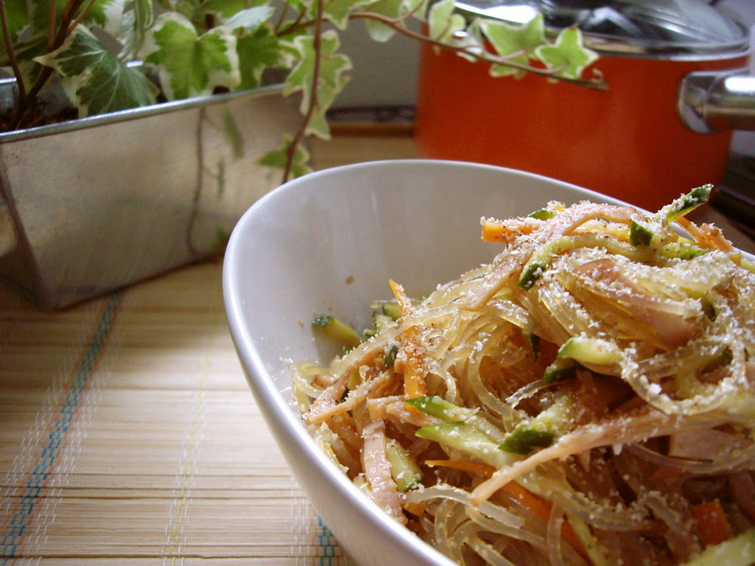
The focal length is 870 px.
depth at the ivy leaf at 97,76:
14 inches.
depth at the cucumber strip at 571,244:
11 inches.
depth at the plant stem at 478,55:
17 inches.
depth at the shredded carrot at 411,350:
11 inches.
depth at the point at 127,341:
15 inches.
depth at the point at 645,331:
10 inches.
